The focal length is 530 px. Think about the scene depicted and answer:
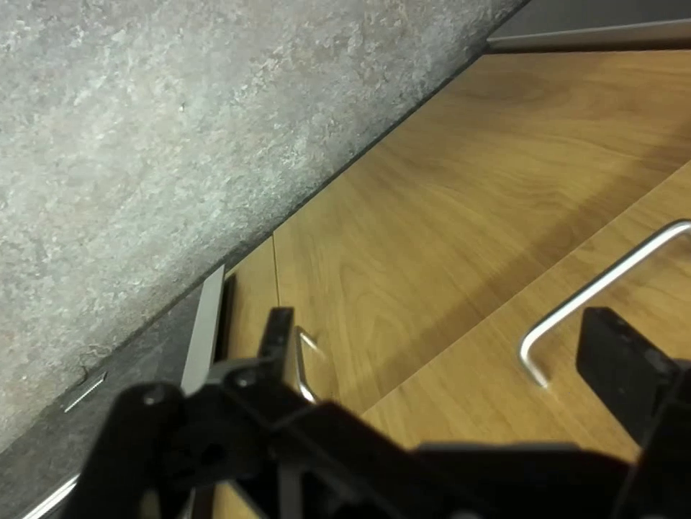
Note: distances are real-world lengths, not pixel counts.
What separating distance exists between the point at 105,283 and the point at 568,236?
91.3 cm

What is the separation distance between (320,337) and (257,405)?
415 millimetres

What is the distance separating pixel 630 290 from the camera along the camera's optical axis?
0.29 metres

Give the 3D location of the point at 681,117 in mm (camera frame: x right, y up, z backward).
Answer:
(245, 104, -393)

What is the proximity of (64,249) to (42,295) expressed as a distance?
4.28 inches

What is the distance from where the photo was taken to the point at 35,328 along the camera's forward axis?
3.423 ft

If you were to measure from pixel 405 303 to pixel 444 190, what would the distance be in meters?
0.18

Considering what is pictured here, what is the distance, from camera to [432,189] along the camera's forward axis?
60.8 cm

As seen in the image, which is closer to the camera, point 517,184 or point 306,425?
point 306,425

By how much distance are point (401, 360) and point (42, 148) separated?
0.84 metres

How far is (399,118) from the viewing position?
102.1 centimetres

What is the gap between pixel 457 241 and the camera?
48.1cm

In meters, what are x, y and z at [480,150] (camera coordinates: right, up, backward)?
(0.152, 0.123, -0.599)

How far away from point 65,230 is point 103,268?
0.323ft

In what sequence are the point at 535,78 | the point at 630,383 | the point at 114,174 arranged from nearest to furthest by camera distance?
the point at 630,383 → the point at 535,78 → the point at 114,174

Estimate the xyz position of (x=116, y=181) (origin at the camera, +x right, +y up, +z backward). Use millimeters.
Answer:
(-428, 146, -974)

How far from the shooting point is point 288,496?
0.10m

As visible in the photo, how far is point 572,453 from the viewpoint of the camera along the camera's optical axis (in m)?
0.10

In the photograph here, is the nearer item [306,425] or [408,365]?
[306,425]

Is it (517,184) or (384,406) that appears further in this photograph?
(517,184)

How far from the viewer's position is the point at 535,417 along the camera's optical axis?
0.888ft

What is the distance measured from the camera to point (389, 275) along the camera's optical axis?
1.698ft

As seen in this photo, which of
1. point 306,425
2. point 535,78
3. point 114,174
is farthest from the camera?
point 114,174
